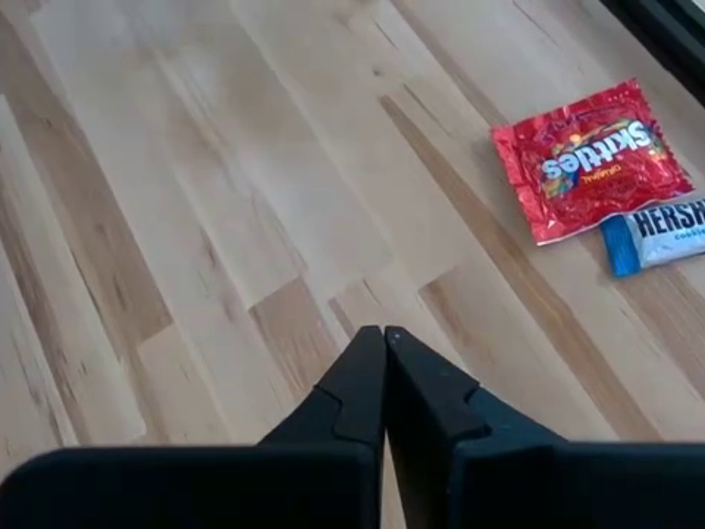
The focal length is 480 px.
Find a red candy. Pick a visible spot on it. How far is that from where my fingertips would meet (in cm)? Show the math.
Where the fingertips would meet: at (389, 346), depth ~ 10.9 cm
Red candy: at (589, 155), depth ~ 25.4 cm
Ahead = object depth - fingertip depth = 25.4 - 10.9 = 14.5 cm
Right of the fingertips ~ 12.1 cm
Down from the fingertips ~ -7.7 cm
Total distance = sqrt(ahead**2 + right**2 + down**2) = sqrt(14.5**2 + 12.1**2 + (-7.7)**2) = 20.4 cm
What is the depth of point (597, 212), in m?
0.249
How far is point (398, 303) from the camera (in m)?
0.268
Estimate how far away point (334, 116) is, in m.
0.299
